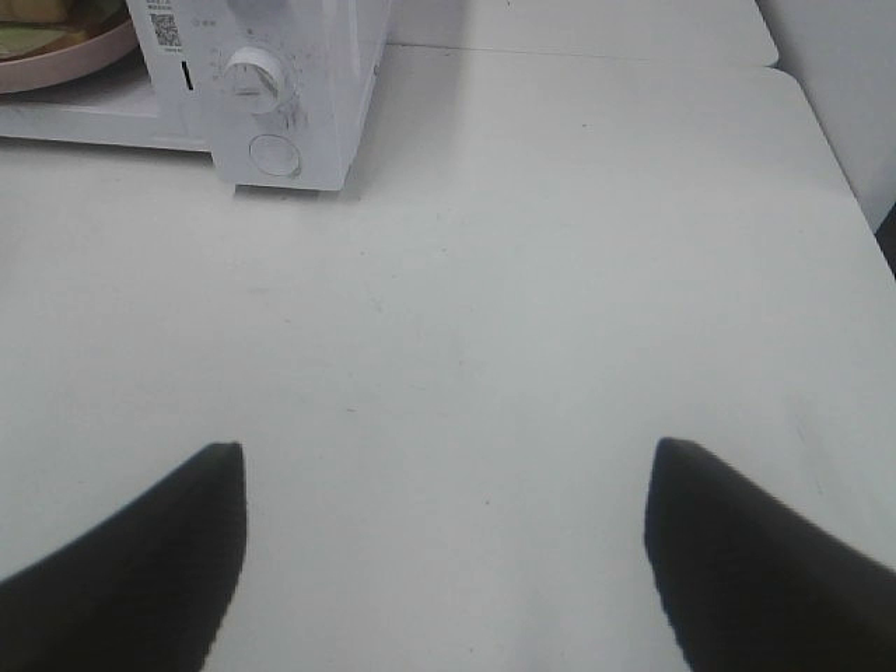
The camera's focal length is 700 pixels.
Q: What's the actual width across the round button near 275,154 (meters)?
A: Around 0.034 meters.
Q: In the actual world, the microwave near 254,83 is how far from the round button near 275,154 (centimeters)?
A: Around 6.7 centimeters.
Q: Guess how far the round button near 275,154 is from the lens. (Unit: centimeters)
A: Around 49.7 centimeters.
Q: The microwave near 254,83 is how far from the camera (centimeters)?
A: Around 43.8 centimeters.
